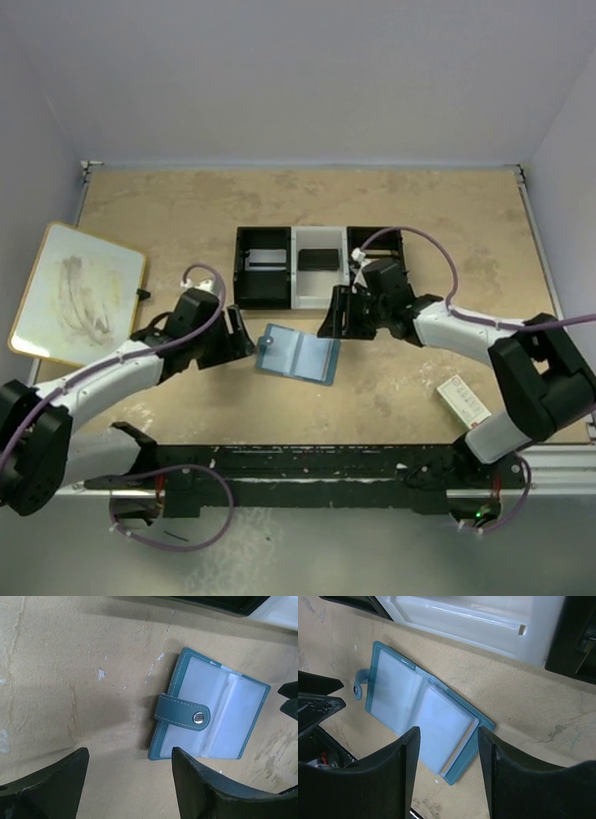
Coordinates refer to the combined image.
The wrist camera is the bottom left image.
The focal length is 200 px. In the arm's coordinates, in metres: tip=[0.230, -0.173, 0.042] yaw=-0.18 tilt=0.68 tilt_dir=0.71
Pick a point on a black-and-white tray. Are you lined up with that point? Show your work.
Black-and-white tray: at (284, 611)
Where the gripper would land, going straight down: (115, 737)
Offset right in the picture ≈ 0.139 m
Offset up in the picture ≈ 0.104 m
Picture right, in the arm's axes = (cos(yaw), sin(yaw)) = (cos(-0.18), sin(-0.18)) = (0.984, -0.179)
Picture up, in the arm's axes = (-sin(yaw), cos(yaw)) = (0.179, 0.984)
Move = offset right × picture right + offset up × picture up = 0.139 × (0.984, -0.179) + 0.104 × (0.179, 0.984) = (0.155, 0.077) m
Goal = tip + move = (0.230, -0.173) + (0.155, 0.077) = (0.385, -0.096) m
Distance to move = √(0.155² + 0.077²) = 0.173 m
Lined up (within 0.02 m)? 0.173 ≥ 0.02, so no
